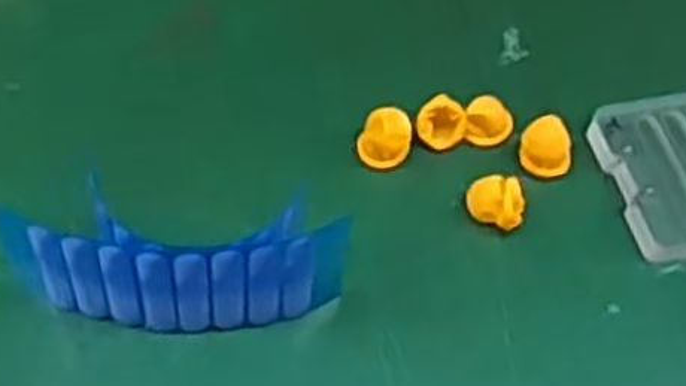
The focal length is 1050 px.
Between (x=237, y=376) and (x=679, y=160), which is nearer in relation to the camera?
(x=237, y=376)

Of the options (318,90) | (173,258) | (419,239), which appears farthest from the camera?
(318,90)

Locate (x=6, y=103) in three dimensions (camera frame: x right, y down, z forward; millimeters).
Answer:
(-136, -36, 423)

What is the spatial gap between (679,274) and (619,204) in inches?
1.41

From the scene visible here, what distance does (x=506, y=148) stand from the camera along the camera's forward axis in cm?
42.5

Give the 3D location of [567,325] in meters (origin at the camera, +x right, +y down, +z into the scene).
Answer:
(0.082, 0.048, 0.386)

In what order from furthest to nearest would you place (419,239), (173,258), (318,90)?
(318,90) → (419,239) → (173,258)

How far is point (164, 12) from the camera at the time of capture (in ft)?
1.515

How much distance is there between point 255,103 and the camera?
1.433ft

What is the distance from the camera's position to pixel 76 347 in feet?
1.195

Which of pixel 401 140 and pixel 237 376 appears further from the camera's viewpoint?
pixel 401 140

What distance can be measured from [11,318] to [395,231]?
0.468ft

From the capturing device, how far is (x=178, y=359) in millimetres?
364

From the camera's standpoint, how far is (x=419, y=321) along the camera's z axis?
378mm

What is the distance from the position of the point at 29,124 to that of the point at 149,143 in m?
0.049

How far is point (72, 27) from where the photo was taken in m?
0.451

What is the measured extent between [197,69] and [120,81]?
33mm

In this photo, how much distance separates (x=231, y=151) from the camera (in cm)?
42.1

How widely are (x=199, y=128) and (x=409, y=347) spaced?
0.419 feet

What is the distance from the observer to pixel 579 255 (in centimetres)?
40.5

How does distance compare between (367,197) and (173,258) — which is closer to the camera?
(173,258)

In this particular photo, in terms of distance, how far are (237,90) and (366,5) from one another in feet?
0.243

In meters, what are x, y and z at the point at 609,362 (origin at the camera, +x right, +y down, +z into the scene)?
(0.095, 0.061, 0.378)
